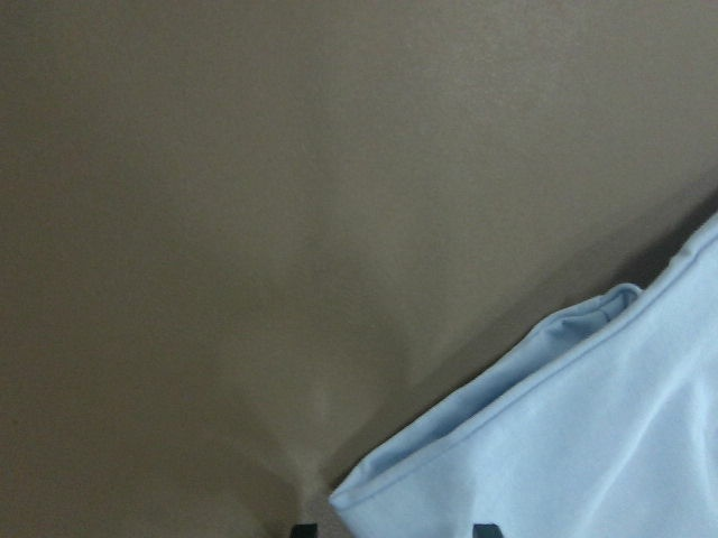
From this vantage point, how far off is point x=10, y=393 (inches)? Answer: Its depth is about 5.1 in.
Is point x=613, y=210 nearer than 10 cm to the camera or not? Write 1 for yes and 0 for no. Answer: 0
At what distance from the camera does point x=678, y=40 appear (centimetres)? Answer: Estimated at 19.5 cm.
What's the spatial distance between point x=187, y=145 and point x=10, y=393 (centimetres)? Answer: About 7.7 cm, straight-line.
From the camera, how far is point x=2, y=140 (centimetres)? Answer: I'd estimate 12.5 cm.
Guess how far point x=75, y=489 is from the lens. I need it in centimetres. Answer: 13.6 cm or so.
